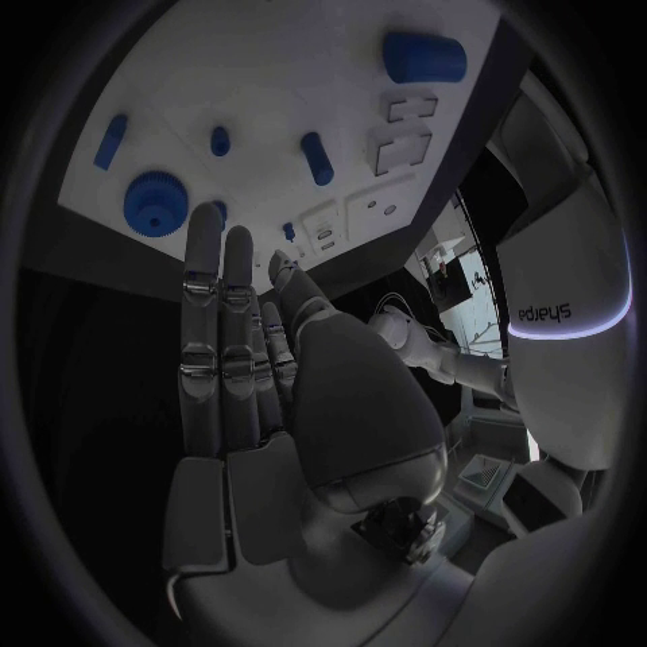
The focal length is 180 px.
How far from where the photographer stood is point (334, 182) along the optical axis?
19.5cm

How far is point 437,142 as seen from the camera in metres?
0.157

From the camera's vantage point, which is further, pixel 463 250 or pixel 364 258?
pixel 463 250

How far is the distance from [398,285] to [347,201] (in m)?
1.347

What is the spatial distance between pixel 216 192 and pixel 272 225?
0.304 ft

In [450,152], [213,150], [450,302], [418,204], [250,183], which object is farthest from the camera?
[450,302]

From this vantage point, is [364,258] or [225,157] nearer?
[225,157]

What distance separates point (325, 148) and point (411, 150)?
99mm

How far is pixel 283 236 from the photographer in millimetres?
258

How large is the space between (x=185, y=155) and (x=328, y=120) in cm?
11.7

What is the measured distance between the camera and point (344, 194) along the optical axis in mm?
220

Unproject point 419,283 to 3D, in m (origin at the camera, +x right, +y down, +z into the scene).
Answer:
(0.892, -0.283, 1.445)

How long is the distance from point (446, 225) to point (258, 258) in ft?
5.342

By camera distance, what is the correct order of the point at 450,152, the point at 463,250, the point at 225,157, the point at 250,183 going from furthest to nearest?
the point at 463,250, the point at 450,152, the point at 250,183, the point at 225,157

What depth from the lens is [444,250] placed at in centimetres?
131.6

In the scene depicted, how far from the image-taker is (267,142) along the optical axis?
4.41 inches

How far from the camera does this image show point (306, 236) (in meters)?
0.280

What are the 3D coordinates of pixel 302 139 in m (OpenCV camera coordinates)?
(-0.014, -0.123, 0.121)

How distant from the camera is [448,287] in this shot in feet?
4.620

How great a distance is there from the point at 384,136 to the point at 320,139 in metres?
0.070

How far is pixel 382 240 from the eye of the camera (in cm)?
40.0

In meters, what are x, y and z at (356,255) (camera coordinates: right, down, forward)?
(0.094, -0.136, 0.434)

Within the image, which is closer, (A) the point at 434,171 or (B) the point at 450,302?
(A) the point at 434,171
